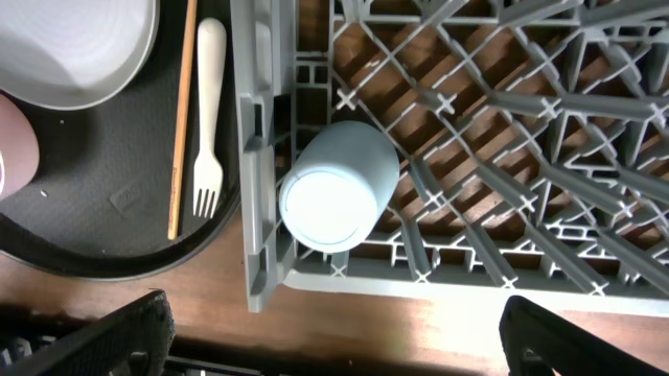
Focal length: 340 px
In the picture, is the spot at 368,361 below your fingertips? yes
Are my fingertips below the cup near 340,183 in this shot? yes
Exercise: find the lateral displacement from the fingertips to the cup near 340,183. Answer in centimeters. right 0.4 centimeters
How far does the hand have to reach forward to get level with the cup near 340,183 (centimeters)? 9.4 centimeters
